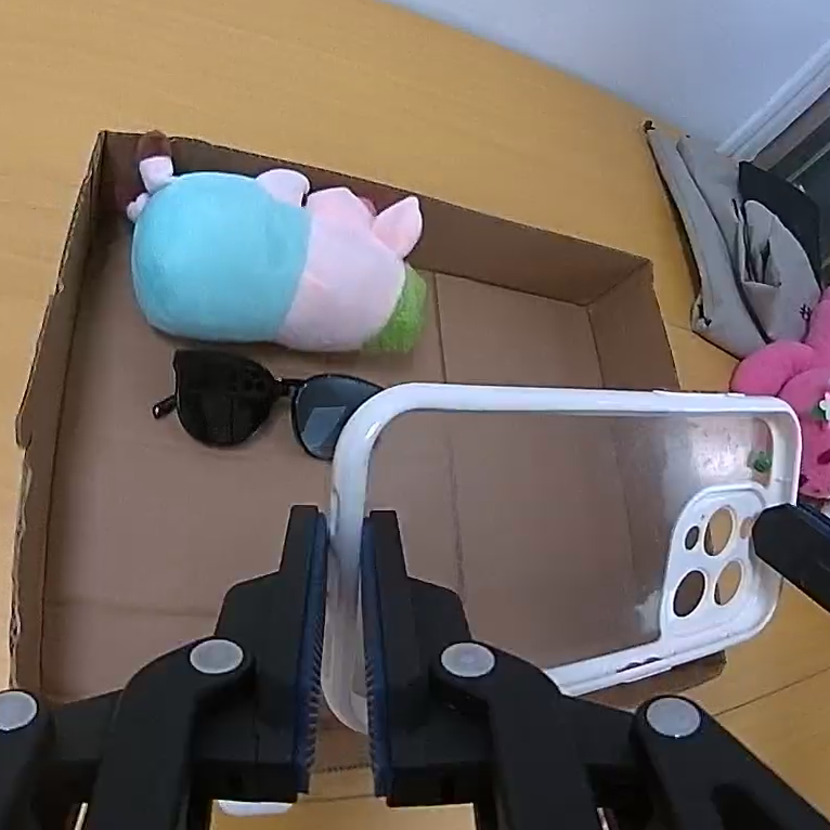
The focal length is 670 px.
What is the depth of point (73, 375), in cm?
37.4
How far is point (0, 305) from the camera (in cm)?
37.9
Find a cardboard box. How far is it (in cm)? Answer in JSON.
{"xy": [137, 520], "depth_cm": 35.1}
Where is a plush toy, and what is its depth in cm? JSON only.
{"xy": [233, 257], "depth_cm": 35.3}
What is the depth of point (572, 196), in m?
0.666
